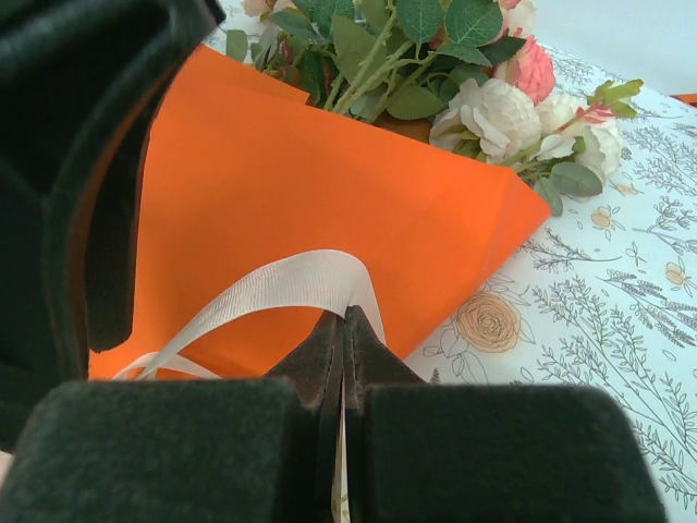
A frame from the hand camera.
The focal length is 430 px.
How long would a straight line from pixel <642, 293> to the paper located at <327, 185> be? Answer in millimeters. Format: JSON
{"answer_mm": 211}

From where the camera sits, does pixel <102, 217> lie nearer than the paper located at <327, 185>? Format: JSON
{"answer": true}

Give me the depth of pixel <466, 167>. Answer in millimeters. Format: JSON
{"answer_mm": 235}

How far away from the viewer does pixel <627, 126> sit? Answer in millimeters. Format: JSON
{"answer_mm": 370}

